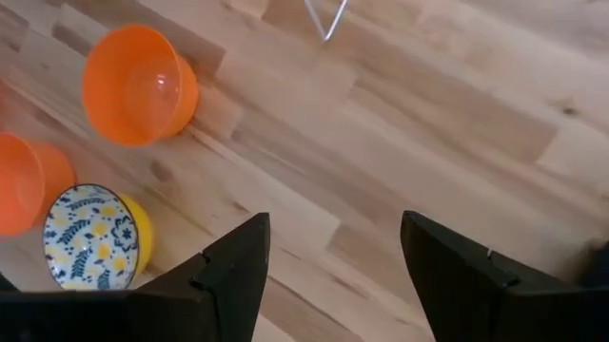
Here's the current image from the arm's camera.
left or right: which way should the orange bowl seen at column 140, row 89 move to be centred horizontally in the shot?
right
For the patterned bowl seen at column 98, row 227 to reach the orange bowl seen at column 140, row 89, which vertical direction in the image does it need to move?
up
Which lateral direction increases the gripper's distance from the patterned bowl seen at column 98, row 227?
right
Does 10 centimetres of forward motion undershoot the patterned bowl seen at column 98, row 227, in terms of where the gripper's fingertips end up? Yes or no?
yes
